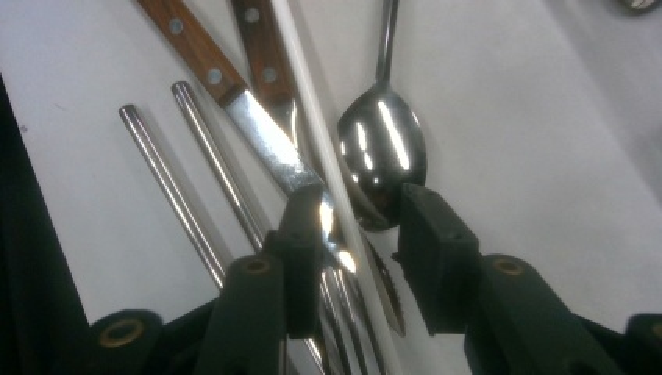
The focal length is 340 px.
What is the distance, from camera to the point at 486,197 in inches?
5.17

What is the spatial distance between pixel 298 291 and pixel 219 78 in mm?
92

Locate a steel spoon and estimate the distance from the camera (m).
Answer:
(383, 153), 0.124 m

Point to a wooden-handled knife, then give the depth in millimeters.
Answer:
(269, 144), 131 millimeters

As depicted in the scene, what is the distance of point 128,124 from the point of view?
138mm

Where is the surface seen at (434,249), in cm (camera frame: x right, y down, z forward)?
(2.3, 1.3, 7.4)

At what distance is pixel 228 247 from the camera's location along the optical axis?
0.13 m

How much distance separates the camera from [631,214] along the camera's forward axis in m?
0.13

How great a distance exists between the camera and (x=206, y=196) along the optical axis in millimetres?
134

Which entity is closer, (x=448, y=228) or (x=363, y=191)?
(x=448, y=228)

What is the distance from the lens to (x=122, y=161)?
13.8 centimetres

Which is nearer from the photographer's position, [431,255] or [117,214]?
[431,255]

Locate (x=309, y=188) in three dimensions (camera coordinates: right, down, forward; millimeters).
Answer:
(-6, 0, 102)

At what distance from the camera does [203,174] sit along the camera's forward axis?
136 mm

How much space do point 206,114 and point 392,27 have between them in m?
0.09

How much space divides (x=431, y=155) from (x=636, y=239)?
0.08 metres

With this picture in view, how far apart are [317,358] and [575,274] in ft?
0.33

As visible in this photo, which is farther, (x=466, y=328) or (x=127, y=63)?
(x=127, y=63)

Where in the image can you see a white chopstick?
(313, 117)

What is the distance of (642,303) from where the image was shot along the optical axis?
0.12 meters
